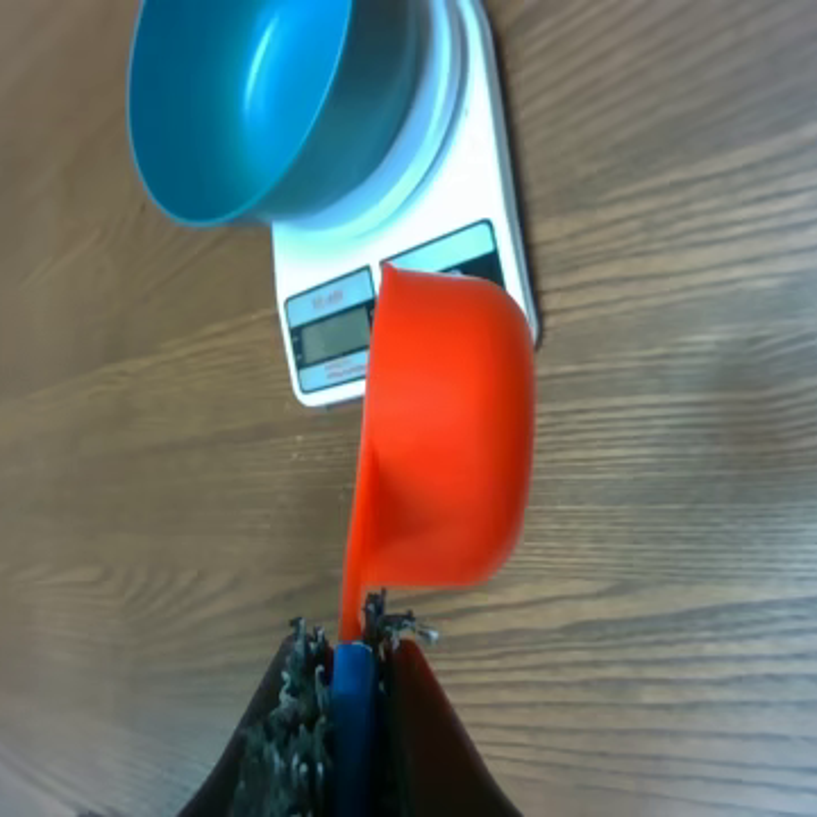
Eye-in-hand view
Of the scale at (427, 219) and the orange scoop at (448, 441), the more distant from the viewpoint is the scale.
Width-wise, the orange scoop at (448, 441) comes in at 2.7 cm.
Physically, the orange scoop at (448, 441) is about 4.9 cm in length.
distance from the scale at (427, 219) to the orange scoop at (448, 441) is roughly 26.0 cm
